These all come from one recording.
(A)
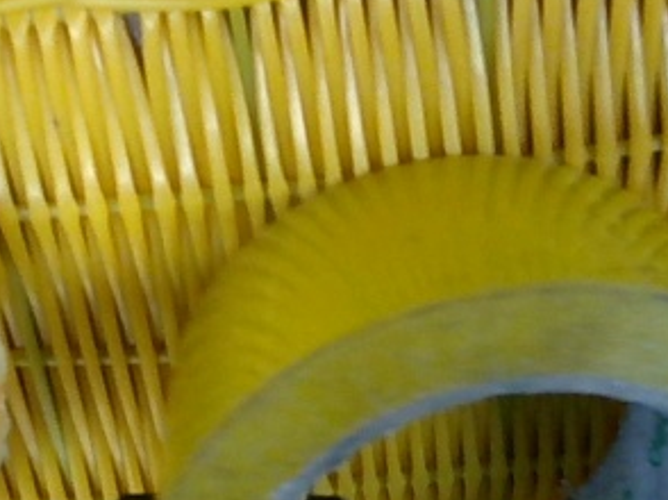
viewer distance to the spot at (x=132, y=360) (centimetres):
16.6
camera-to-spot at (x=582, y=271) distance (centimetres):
11.5
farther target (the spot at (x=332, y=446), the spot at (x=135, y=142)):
spot at (x=135, y=142)
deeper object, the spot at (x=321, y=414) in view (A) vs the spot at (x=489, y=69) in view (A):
spot at (x=489, y=69) in view (A)
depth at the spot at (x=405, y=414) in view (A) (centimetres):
11.6
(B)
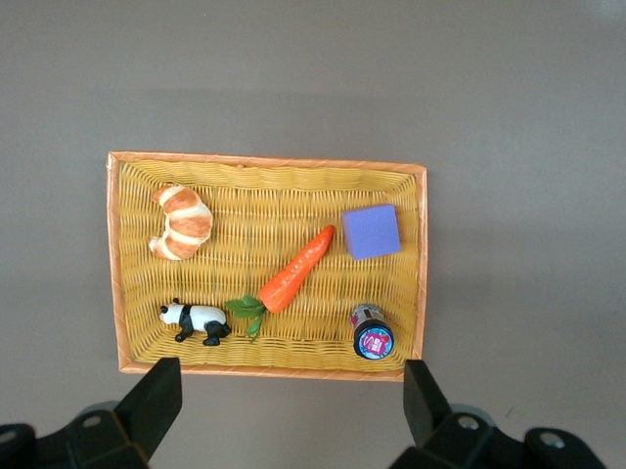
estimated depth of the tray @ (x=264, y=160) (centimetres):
46.0
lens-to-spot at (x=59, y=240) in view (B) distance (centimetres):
52.5
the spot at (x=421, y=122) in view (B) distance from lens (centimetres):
51.8
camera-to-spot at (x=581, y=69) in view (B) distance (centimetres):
51.5
